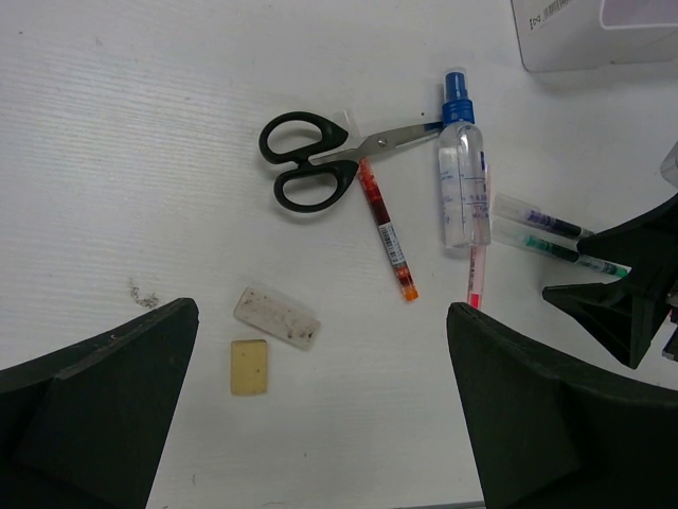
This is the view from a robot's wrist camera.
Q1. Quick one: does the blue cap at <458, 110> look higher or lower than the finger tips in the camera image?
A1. higher

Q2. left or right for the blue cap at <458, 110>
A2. right

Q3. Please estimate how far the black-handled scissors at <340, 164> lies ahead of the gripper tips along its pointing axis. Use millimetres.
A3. 141 millimetres

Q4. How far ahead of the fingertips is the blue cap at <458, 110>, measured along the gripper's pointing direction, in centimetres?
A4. 19.1 centimetres

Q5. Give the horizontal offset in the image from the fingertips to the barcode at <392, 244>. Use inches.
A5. right by 1.8 inches

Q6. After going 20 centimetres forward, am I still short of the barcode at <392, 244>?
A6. no

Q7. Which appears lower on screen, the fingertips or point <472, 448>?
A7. point <472, 448>

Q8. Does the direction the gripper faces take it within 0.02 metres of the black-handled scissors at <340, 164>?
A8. no

